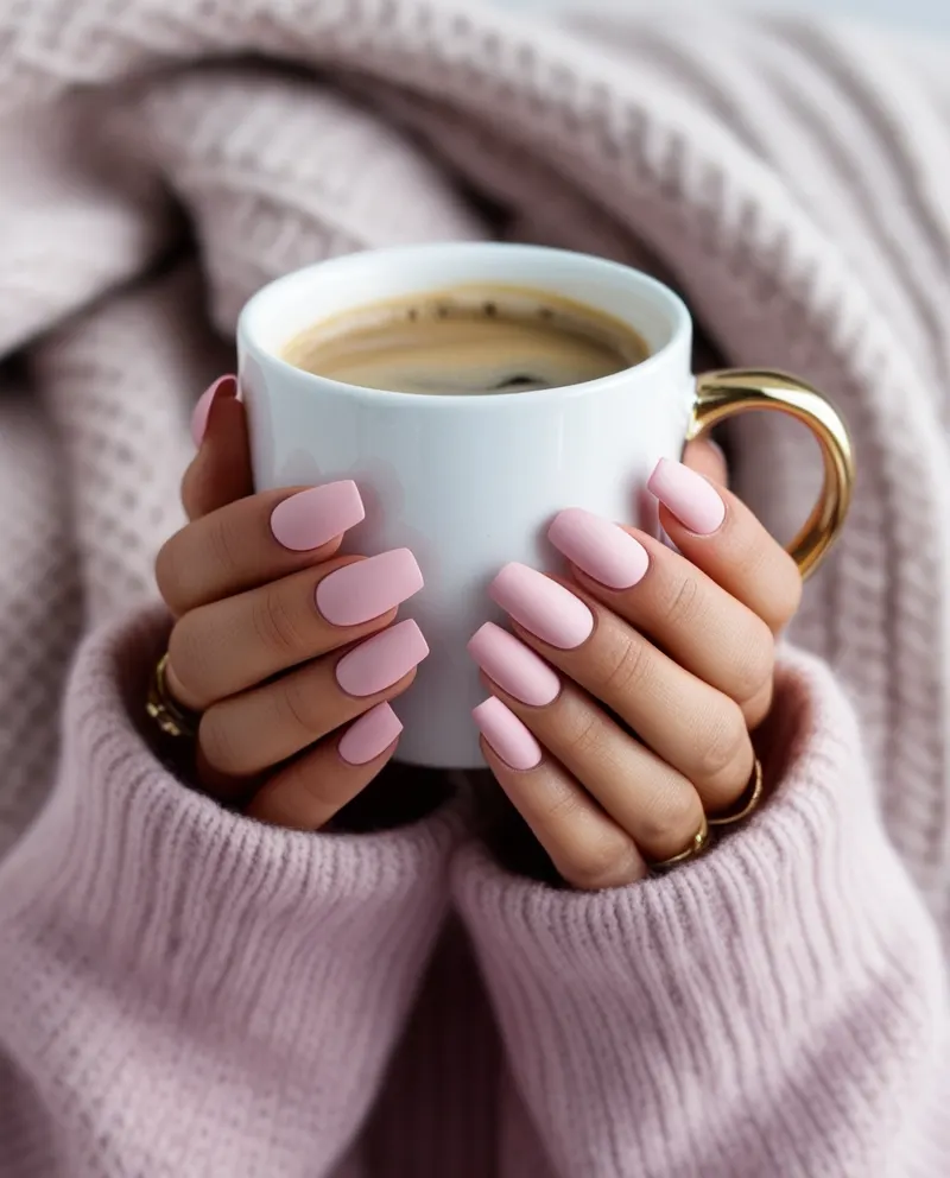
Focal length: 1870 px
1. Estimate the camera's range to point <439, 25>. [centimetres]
44.8
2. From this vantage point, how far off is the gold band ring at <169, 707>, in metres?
0.380
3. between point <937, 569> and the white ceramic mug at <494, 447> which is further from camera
point <937, 569>
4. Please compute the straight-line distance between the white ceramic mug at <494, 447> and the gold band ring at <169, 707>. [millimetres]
105
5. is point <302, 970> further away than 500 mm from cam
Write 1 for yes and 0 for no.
0
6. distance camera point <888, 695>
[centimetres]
46.5
